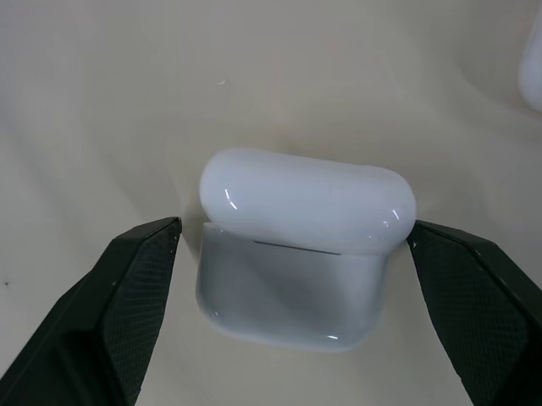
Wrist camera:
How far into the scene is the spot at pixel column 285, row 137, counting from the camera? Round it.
11 cm
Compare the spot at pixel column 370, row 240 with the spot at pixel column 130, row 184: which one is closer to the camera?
The spot at pixel column 370, row 240
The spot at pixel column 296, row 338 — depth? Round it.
9 cm
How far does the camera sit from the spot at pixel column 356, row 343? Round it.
9 cm
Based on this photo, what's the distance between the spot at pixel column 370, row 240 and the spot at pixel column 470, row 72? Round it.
6 cm
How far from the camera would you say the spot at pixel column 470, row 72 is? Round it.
9 cm
